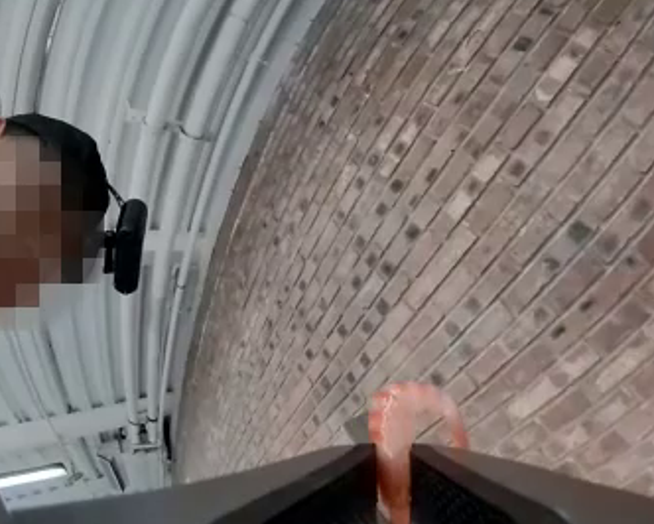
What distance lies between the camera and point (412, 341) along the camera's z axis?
0.697m

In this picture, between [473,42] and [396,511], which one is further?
[473,42]

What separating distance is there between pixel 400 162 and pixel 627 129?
516mm

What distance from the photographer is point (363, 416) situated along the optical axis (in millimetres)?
726

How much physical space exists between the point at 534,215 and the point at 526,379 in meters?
0.335

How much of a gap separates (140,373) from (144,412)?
51.6 centimetres

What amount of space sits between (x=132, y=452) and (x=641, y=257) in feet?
12.868

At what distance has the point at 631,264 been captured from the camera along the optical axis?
0.354 m

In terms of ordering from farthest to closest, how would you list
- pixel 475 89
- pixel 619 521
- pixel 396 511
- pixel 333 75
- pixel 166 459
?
pixel 166 459
pixel 333 75
pixel 475 89
pixel 396 511
pixel 619 521

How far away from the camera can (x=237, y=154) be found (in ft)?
4.679

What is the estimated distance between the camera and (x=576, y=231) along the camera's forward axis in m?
0.433

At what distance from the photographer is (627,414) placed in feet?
1.059

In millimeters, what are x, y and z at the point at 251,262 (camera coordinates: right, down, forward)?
(-332, 1, 1325)

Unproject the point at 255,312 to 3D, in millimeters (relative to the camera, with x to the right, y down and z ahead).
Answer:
(-315, 213, 1295)

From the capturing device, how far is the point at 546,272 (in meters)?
0.471

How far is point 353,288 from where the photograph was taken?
2.808ft

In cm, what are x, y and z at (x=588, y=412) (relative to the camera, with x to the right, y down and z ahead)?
(48.5, 27.8, 38.0)

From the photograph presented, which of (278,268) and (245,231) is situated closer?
(278,268)

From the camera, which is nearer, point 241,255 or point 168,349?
point 241,255

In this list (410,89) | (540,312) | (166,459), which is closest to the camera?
(540,312)

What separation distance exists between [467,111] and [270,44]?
92.4 cm

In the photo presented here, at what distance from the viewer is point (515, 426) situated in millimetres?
486

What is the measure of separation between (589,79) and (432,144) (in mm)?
376
